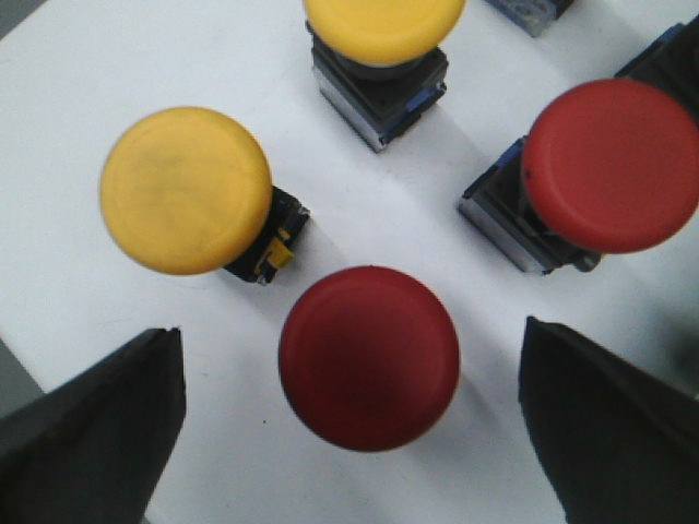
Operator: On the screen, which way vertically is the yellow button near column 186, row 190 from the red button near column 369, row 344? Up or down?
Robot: up
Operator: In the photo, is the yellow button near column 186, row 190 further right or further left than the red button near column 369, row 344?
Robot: left
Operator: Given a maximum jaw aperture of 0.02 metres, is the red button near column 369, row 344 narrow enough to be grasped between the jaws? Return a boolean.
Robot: false
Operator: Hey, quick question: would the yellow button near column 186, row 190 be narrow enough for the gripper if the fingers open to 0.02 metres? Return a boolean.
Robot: false
